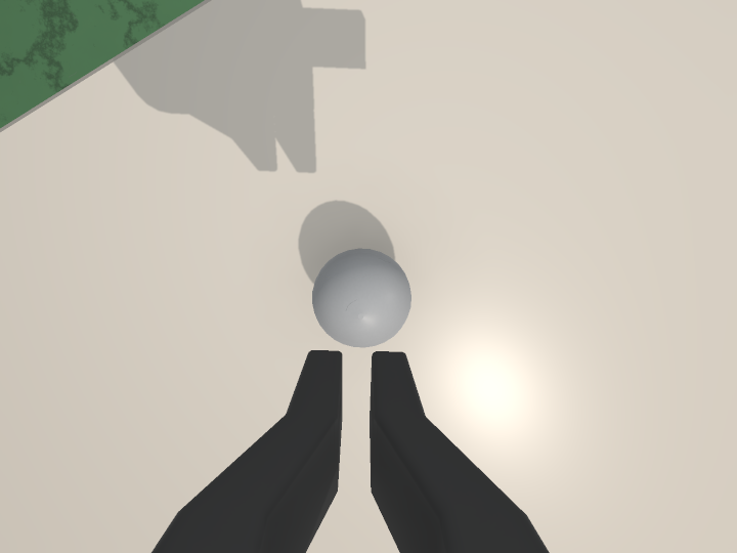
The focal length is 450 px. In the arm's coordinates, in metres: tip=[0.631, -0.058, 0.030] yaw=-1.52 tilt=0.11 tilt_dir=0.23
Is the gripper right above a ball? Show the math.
Ball: pixel (361, 298)
Spot straight below the gripper: (360, 312)
Offset right in the image ≈ 0.000 m
Offset up in the image ≈ 0.006 m
Image right, in the arm's axes = (cos(yaw), sin(yaw)) = (cos(-1.52), sin(-1.52)) = (0.051, -0.999)
Image up, in the arm's axes = (-sin(yaw), cos(yaw)) = (0.999, 0.051)
Move = offset right * image right + offset up * image up = 0.000 * (0.051, -0.999) + 0.006 * (0.999, 0.051) = (0.006, 0.000) m
New position = tip + move = (0.631, -0.058) + (0.006, 0.000) = (0.637, -0.058) m
Length of the move = sqrt(0.006^2 + 0.000^2) = 0.006 m
Lined up (within 0.02 m)? 0.006 < 0.02, so yes
